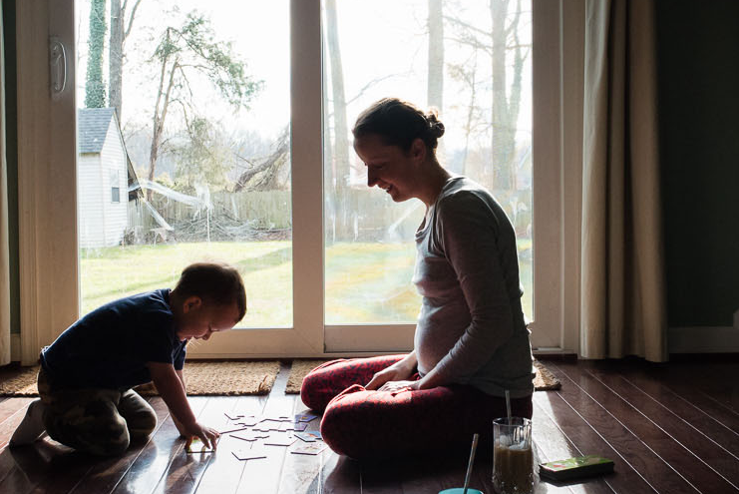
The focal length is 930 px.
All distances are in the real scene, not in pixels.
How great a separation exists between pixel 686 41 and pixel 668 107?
0.87 feet

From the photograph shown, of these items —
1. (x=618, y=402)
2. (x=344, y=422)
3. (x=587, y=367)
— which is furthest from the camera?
(x=587, y=367)

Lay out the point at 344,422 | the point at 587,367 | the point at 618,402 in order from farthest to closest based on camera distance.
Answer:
the point at 587,367 > the point at 618,402 > the point at 344,422

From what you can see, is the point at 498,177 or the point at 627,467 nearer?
the point at 627,467

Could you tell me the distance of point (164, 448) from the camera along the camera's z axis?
2.46 metres

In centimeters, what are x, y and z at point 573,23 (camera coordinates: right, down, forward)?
(79, -87, 363)

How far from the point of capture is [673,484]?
7.06 ft

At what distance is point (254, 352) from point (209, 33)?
49.9 inches

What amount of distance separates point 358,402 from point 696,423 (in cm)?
107

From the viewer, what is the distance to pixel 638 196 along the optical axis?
3507mm

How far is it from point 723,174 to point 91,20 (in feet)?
8.32

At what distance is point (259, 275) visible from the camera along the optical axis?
144 inches

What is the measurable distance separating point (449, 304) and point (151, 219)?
65.0 inches

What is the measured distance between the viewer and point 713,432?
8.57ft

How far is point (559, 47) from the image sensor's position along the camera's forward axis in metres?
3.69

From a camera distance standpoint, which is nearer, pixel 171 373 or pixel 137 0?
pixel 171 373

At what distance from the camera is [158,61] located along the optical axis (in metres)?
3.61

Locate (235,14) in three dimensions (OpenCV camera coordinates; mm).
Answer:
(-526, -914, 3615)

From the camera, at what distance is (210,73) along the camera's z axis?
11.9 ft

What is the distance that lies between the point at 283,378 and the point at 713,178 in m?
1.84

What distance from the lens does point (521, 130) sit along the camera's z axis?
371cm

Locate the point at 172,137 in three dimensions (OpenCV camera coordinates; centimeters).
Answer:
(-78, -43, 362)
